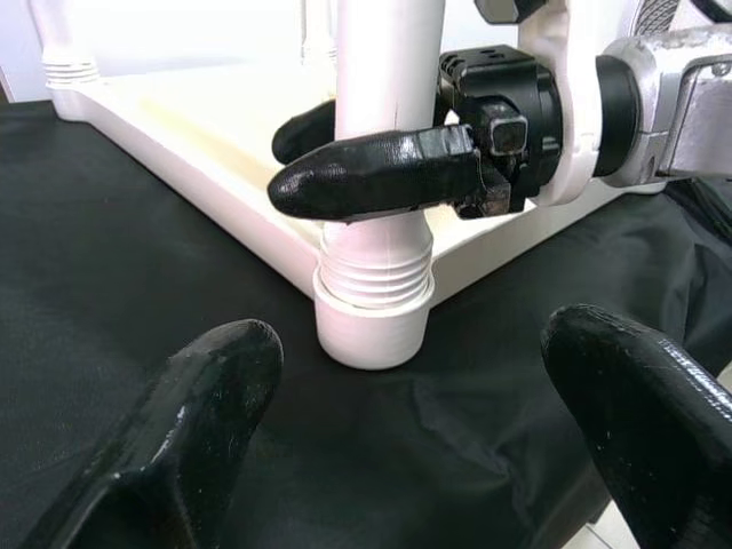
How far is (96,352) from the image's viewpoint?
19.0 centimetres

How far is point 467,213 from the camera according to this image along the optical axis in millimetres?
158

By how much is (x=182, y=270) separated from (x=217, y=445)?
0.191 m

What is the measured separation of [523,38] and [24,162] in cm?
36.6

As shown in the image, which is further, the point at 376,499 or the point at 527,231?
the point at 527,231

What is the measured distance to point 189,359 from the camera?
7.4 centimetres

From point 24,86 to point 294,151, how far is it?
16.31 inches

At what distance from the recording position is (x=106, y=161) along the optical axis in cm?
35.9

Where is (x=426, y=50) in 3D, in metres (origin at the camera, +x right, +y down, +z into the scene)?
(0.017, -0.067, 0.138)

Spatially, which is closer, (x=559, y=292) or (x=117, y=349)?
(x=117, y=349)

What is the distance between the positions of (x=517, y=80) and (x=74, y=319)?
0.676 ft

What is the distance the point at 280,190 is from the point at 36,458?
11.8 centimetres

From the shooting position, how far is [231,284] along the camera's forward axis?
0.776ft

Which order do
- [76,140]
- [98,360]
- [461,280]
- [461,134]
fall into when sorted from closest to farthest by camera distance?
[461,134] < [98,360] < [461,280] < [76,140]

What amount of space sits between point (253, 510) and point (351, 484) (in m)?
0.032

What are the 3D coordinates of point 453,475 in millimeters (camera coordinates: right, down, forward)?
(30, 71, 163)

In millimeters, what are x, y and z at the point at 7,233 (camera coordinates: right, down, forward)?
(-207, -24, 262)

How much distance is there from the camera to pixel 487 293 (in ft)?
0.840

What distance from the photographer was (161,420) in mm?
62

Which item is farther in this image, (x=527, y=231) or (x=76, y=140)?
(x=76, y=140)

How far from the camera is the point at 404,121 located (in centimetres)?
14.5

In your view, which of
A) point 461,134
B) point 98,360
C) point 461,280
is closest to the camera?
point 461,134

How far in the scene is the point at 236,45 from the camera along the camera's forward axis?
54.7cm
